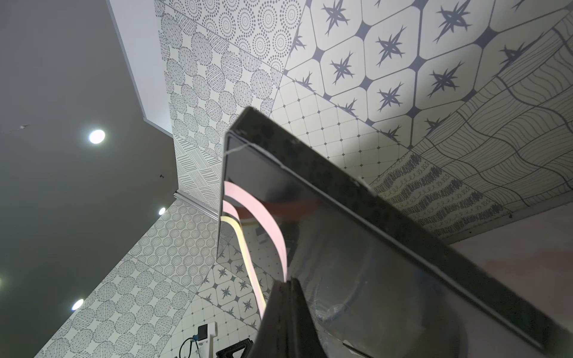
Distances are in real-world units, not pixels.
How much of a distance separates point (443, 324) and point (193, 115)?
2.365 ft

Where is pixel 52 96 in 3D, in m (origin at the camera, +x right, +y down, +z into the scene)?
(-1.650, -0.518, 1.424)

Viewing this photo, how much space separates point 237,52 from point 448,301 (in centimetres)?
52.5

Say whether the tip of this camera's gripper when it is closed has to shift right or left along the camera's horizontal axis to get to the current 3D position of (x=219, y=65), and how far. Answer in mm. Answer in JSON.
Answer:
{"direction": "left", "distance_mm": 163}

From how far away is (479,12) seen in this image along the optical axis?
0.290 metres

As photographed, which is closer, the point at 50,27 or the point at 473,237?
the point at 473,237

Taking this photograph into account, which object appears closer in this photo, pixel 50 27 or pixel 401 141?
pixel 401 141

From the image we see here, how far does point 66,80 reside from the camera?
1453 millimetres

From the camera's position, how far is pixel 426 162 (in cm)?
46.6

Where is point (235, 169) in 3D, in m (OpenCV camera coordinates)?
(-0.021, -0.002, 0.088)

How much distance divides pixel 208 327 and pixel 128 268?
1.763ft

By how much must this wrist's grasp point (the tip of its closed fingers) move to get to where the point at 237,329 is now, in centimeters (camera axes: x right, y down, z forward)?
(-19.7, 56.1, 75.7)

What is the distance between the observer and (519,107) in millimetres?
340

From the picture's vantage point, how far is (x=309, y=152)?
7.6 cm

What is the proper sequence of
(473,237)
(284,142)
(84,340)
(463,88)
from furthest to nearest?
(84,340) → (473,237) → (463,88) → (284,142)

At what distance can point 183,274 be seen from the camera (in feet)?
2.919

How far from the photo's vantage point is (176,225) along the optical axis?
3.248ft

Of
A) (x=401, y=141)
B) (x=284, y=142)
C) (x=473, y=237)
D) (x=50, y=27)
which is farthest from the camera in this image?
(x=50, y=27)

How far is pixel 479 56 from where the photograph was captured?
31.9cm

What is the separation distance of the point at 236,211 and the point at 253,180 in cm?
5.1

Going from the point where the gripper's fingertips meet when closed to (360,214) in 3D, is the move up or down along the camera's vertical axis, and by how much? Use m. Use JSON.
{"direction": "up", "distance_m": 0.038}

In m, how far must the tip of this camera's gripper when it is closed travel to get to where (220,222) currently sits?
0.104

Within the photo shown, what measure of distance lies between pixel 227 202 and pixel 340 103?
402mm

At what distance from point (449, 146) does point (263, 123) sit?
50.0 centimetres

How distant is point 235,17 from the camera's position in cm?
41.8

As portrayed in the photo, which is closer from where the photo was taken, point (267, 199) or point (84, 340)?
point (267, 199)

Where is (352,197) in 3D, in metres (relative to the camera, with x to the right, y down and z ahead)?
(0.025, 0.008, 0.073)
